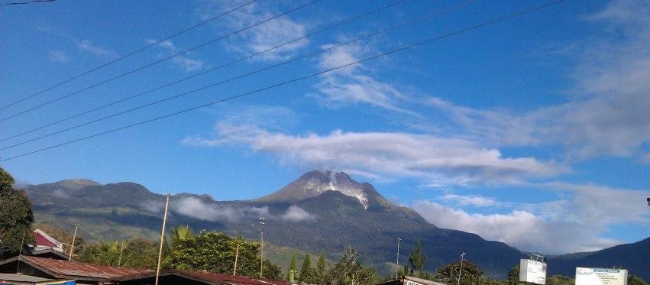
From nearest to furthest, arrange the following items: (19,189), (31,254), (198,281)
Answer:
(198,281), (31,254), (19,189)

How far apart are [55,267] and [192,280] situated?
13276 mm

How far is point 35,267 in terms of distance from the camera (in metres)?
46.3

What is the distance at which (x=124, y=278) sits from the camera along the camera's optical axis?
4134 cm

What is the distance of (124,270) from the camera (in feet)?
183

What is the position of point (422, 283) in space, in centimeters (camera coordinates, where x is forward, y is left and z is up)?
(4072, -631, -919)

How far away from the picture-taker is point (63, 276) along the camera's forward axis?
45312mm

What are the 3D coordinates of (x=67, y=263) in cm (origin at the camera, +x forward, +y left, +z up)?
(4988, 2050, -967)

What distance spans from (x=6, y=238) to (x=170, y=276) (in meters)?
38.3

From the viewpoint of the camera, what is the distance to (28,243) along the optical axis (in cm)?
7319

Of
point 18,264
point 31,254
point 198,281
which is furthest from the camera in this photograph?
point 31,254

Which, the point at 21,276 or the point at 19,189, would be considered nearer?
the point at 21,276

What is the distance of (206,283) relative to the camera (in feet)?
129

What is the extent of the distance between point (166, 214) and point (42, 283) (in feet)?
28.1

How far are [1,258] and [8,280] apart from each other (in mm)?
32375

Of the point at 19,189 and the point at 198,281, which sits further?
the point at 19,189

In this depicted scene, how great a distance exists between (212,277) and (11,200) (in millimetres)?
41748

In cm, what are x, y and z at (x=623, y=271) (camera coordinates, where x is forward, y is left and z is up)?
(5938, -2832, -1224)

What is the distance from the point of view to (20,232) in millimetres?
70750

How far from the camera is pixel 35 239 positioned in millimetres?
75688

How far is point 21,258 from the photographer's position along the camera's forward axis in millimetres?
46812

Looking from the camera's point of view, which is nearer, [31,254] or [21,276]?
[21,276]

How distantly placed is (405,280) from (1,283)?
2420cm
